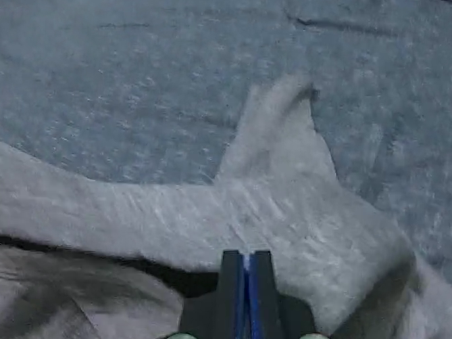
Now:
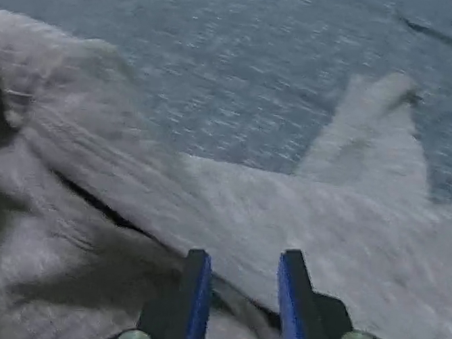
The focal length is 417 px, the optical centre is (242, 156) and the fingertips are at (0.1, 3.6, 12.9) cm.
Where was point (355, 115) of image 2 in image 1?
[256, 126]
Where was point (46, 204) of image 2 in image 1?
out of view
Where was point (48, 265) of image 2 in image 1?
out of view
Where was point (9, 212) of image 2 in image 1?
out of view
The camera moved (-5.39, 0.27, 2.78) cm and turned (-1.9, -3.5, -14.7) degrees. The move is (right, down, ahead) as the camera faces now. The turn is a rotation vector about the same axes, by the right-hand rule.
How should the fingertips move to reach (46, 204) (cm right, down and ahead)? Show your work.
Match in image 1: out of view, so can't triangulate
Depth ≈ 16.5 cm
Right of the camera ≈ -8.5 cm
Down from the camera ≈ 2.1 cm
From the fingertips = (right, down, depth) - fingertips = (-8.5, 2.1, 16.5) - (0.1, 3.6, 12.9) = (-8.6, -1.5, 3.6) cm
If I closed now, would that point be between the fingertips? no
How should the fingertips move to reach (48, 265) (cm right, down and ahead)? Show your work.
Match in image 1: out of view, so can't triangulate
Depth ≈ 17.1 cm
Right of the camera ≈ -8.9 cm
Down from the camera ≈ 5.0 cm
From the fingertips = (right, down, depth) - fingertips = (-8.9, 5.0, 17.1) - (0.1, 3.6, 12.9) = (-9.0, 1.4, 4.2) cm
If I closed now, would that point be between the fingertips? no
